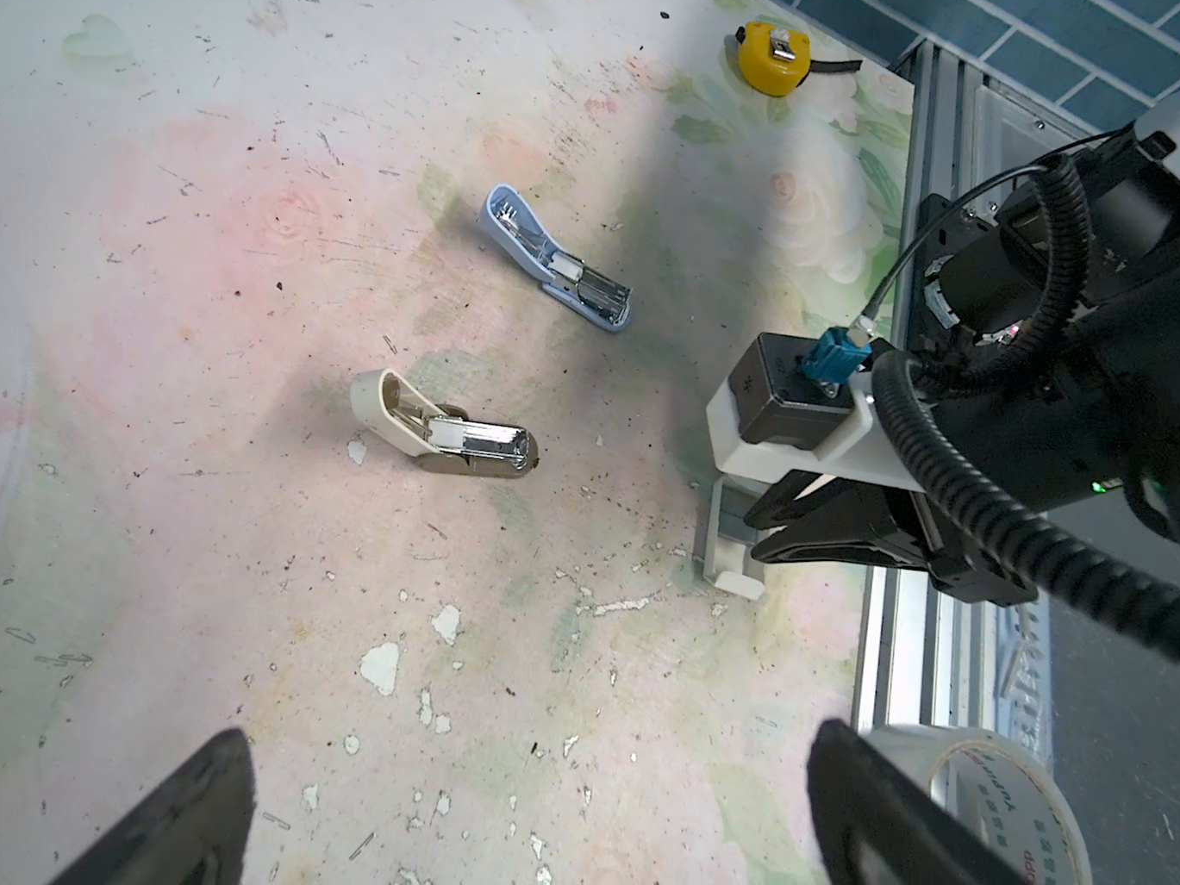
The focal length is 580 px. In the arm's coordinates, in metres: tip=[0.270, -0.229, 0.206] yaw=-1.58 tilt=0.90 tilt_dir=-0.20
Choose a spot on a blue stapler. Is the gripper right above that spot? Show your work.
Blue stapler: pixel (558, 267)
Where the gripper would land: (420, 709)
Gap right in the picture ~ 0.067 m
Gap up in the picture ~ 0.229 m
Picture right, in the arm's axes = (cos(yaw), sin(yaw)) = (cos(-1.58), sin(-1.58)) = (-0.009, -1.000)
Picture up, in the arm's axes = (-sin(yaw), cos(yaw)) = (1.000, -0.009)
Move = gap right * picture right + gap up * picture up = 0.067 * (-0.009, -1.000) + 0.229 * (1.000, -0.009) = (0.228, -0.069) m
Goal = tip + move = (0.270, -0.229) + (0.228, -0.069) = (0.498, -0.298) m
Distance to move = sqrt(0.228**2 + (-0.069)**2) = 0.238 m
Lined up (within 0.02 m)? 0.238 >= 0.02, so no
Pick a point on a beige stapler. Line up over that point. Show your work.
Beige stapler: pixel (442, 433)
Where the gripper would land: (420, 709)
Gap right in the picture ~ 0.001 m
Gap up in the picture ~ 0.122 m
Picture right, in the arm's axes = (cos(yaw), sin(yaw)) = (cos(-1.58), sin(-1.58)) = (-0.009, -1.000)
Picture up, in the arm's axes = (-sin(yaw), cos(yaw)) = (1.000, -0.009)
Move = gap right * picture right + gap up * picture up = 0.001 * (-0.009, -1.000) + 0.122 * (1.000, -0.009) = (0.122, -0.002) m
Goal = tip + move = (0.270, -0.229) + (0.122, -0.002) = (0.392, -0.231) m
Distance to move = sqrt(0.122**2 + (-0.002)**2) = 0.122 m
Lined up already (within 0.02 m)? 0.122 >= 0.02, so no
